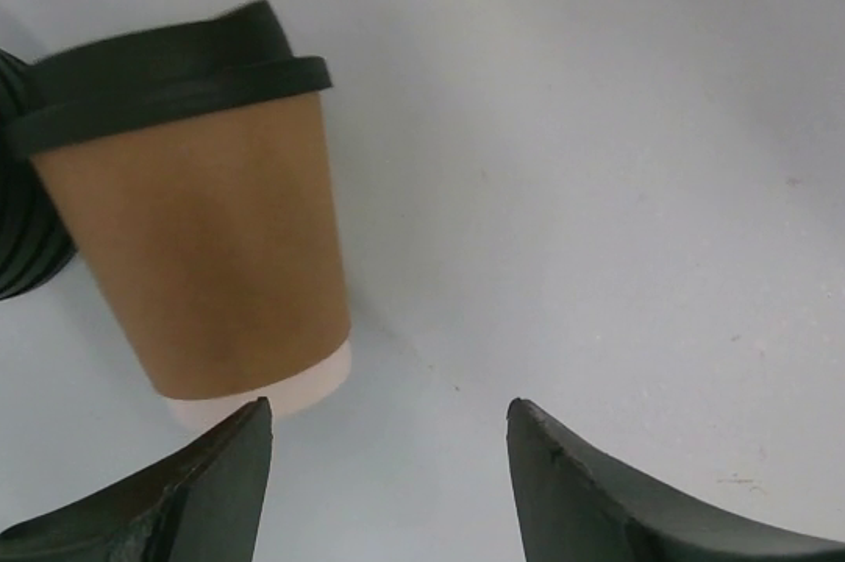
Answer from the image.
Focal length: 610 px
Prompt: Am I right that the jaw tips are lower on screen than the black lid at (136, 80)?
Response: Yes.

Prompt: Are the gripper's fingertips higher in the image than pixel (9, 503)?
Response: Yes.

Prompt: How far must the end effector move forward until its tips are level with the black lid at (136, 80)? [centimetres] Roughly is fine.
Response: 5 centimetres.

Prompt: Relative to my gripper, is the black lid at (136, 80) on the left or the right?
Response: Left.

